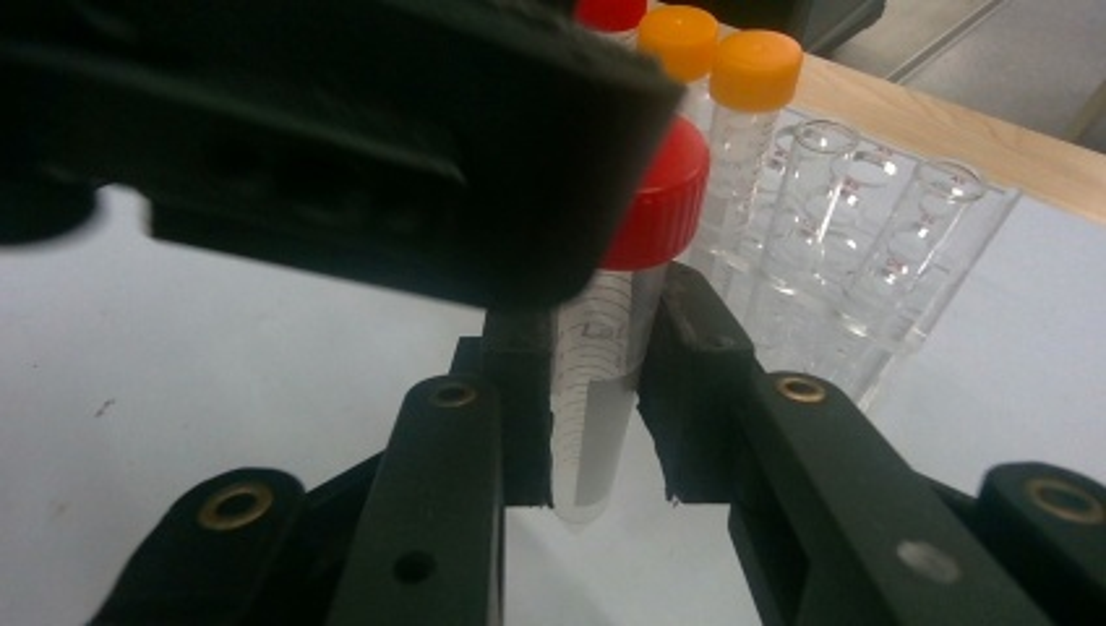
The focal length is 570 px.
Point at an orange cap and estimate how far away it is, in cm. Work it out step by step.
Location: (757, 56)
Opposite edges: (713, 71), (799, 71)
Span in the image = 799 − 713 = 86 px
True span ≈ 2.0 cm
Depth = focal length × true span / span in the image = 570 × 2.0 / 86 = 13.3 cm
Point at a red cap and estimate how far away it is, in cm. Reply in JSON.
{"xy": [682, 165], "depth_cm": 6.0}
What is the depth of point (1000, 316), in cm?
23.2
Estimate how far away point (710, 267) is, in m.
0.181
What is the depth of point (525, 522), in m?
0.188
